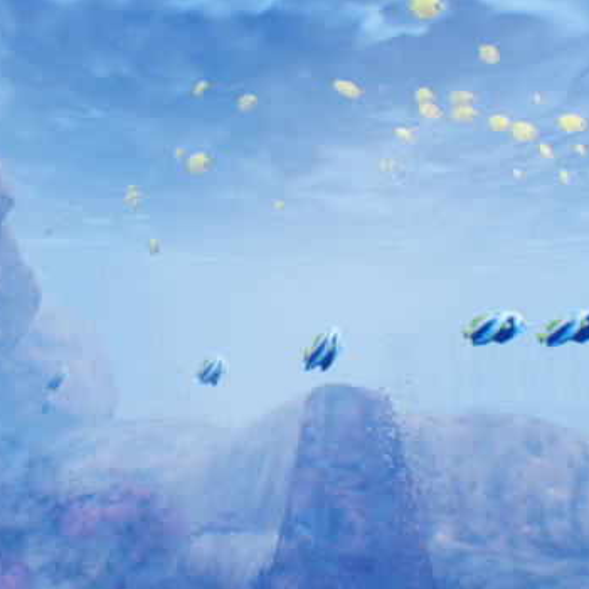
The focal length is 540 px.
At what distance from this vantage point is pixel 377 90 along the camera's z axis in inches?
648

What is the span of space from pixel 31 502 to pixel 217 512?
20.3ft

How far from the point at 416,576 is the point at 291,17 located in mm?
11989

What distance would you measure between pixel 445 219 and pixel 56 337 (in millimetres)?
22929

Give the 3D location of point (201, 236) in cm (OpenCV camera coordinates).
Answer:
(-698, -447, 3970)

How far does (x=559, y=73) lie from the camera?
15.3m

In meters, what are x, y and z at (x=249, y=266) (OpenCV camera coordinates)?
(-4.57, -3.04, 54.51)

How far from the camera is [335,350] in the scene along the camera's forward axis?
584 centimetres

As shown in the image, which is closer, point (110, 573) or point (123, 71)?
point (110, 573)

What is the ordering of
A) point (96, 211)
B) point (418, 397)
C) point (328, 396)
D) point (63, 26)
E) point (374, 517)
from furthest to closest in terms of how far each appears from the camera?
1. point (418, 397)
2. point (96, 211)
3. point (63, 26)
4. point (328, 396)
5. point (374, 517)

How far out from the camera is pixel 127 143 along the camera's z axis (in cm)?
2134

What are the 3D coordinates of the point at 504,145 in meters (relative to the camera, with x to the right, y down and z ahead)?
(8.23, -5.94, 20.95)

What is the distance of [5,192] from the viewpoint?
13856 mm

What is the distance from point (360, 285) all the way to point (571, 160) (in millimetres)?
46372

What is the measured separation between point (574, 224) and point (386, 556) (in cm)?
3123

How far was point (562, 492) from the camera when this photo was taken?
1068cm

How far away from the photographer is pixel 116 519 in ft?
44.2

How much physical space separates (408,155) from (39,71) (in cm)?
1412

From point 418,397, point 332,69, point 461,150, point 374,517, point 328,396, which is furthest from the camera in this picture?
point 418,397

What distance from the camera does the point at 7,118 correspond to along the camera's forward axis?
748 inches

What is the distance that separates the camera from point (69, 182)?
26.8 metres

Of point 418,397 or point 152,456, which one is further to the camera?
point 418,397
